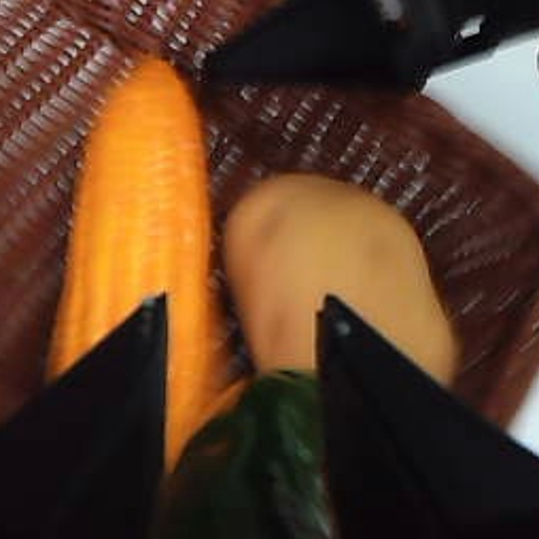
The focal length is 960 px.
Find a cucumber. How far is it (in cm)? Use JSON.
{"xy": [259, 516], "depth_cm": 10.7}
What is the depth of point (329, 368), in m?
0.113
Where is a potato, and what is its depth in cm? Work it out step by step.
Location: (338, 272)
Endpoints: (225, 271), (431, 283)
Apparent size = sqrt((431 - 225)^2 + (283 - 271)^2) = 206 px
Real size: about 7.4 cm
Distance = focal length * real size / apparent size = 960 * 7.4 / 206 = 34.5 cm
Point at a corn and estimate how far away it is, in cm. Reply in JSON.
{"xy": [136, 230], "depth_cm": 33.4}
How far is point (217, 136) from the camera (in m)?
0.430
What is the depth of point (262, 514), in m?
0.107
